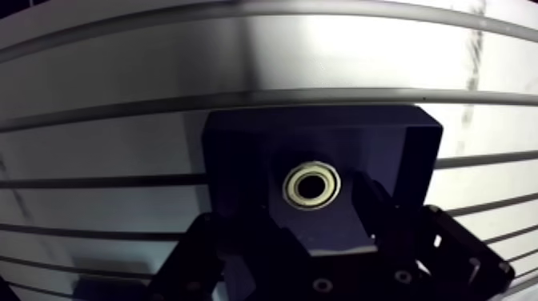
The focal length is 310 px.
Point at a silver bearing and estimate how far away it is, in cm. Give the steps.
Location: (311, 188)
Endpoints: (283, 185), (340, 185)
Size in the image = 340 - 283 = 57 px
True size ≈ 3.4 cm
Distance from the camera = focal length × true size / size in the image = 310 × 3.4 / 57 = 18.5 cm
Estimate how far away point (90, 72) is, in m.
0.154
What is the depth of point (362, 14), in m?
0.144
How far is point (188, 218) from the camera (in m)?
0.205
